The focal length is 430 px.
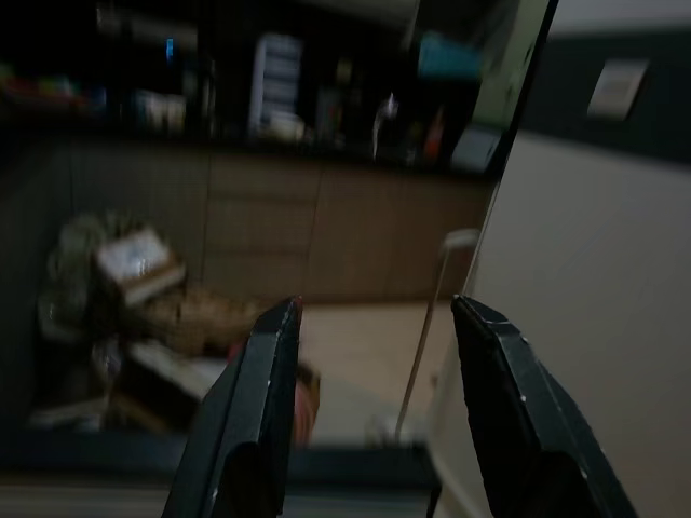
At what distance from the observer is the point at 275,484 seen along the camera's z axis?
2.94 inches

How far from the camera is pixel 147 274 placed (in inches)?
44.77

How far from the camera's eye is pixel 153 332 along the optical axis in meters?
1.027

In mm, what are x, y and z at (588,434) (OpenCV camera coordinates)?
(40, 28, 68)

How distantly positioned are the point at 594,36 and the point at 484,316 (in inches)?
38.69

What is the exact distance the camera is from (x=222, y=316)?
104.4cm

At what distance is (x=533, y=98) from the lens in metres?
0.968

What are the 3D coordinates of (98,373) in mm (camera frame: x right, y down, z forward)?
(-591, 273, 1030)

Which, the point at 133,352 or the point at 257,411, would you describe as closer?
the point at 257,411

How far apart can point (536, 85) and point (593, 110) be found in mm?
164

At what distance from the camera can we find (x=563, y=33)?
893mm

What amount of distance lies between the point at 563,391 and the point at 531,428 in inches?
0.44

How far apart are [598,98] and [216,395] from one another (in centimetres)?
98.1

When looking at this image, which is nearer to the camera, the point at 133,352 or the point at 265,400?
the point at 265,400

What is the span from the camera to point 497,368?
80mm

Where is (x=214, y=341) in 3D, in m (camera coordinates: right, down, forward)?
(-0.304, 0.190, 1.010)

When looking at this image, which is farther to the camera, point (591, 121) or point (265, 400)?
point (591, 121)

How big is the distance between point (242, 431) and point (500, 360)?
4.7 cm

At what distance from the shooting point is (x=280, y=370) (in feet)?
0.270

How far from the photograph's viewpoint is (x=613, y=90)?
0.802 meters

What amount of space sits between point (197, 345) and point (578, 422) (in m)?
1.011
